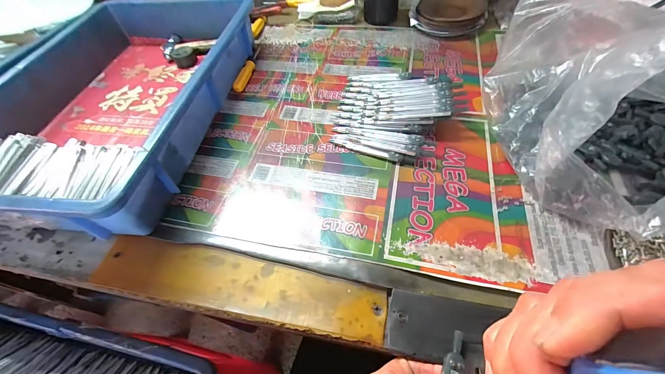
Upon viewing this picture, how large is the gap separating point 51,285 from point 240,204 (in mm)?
620

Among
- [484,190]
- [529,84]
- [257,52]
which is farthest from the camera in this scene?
[257,52]

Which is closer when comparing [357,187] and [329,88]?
[357,187]

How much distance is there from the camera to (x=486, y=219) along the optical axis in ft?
0.978

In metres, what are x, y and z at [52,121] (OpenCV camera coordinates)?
(-0.403, -0.094, 0.420)

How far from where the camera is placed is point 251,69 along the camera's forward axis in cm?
47.4

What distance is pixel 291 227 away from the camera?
1.001 ft

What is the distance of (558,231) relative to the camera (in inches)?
11.22

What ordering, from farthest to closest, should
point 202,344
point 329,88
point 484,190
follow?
point 202,344 → point 329,88 → point 484,190

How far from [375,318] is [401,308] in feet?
0.079

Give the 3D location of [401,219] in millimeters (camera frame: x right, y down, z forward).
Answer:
(72, 34, 305)

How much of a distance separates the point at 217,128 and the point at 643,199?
0.488 meters

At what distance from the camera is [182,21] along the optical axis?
51.7 cm

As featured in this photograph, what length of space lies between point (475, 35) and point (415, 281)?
453 mm

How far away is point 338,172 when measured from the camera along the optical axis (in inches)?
13.73

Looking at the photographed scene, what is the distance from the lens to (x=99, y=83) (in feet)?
1.584

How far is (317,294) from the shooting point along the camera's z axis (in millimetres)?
264

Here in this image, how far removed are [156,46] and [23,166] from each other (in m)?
0.310

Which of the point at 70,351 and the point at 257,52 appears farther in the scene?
the point at 257,52

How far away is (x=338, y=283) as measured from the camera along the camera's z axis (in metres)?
0.269

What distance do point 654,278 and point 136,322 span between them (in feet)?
3.374

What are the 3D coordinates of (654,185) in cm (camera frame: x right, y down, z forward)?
(33.0, -0.2, 29.8)

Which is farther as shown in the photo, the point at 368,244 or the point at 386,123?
the point at 386,123
